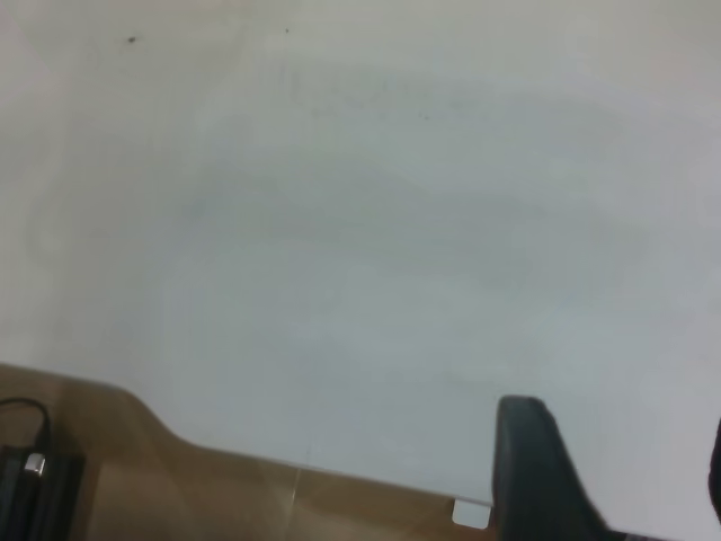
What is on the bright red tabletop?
The tabletop isn't red but a pale greyish white, and it's bare apart from a few small dark specks.
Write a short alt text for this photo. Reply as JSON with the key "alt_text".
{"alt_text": "Wrist camera view of a mostly bare, pale tabletop with a brown tiled floor beyond its edge and a dark gripper finger in the foreground"}
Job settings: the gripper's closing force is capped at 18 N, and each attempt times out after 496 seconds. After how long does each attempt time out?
496 seconds
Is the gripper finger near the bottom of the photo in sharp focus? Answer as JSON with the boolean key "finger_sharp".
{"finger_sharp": false}
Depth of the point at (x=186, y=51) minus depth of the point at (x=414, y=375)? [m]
0.082 m
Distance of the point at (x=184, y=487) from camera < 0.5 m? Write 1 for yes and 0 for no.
0
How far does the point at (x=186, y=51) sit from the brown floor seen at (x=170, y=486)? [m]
0.803 m
